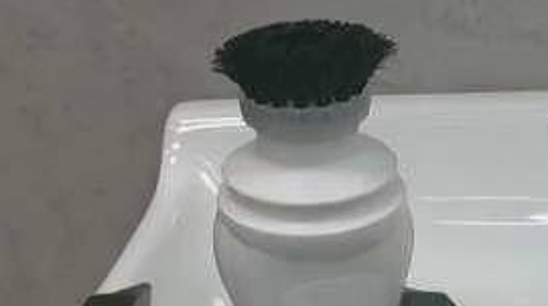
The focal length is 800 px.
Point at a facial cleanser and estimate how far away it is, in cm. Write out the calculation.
Position in the image: (307, 240)
Edges: (218, 199), (406, 199)
Size in pixels = 406 - 218 = 188 px
Actual size ≈ 3.8 cm
Distance = focal length * actual size / size in pixels = 800 * 3.8 / 188 = 16.2 cm
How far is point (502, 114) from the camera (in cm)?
34.6
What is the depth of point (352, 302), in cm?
15.7
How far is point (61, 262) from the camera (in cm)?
44.7
